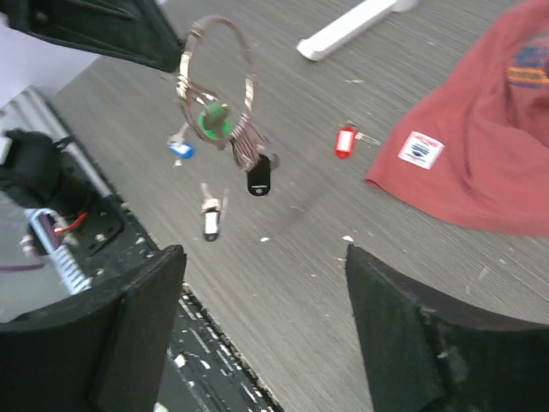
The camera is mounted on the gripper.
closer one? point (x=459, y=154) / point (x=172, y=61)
Point (x=172, y=61).
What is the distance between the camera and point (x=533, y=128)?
40.4 cm.
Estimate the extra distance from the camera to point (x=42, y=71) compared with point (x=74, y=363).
60.2 cm.
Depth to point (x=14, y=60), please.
62.5 cm.
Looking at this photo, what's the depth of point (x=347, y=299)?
40.5 cm.
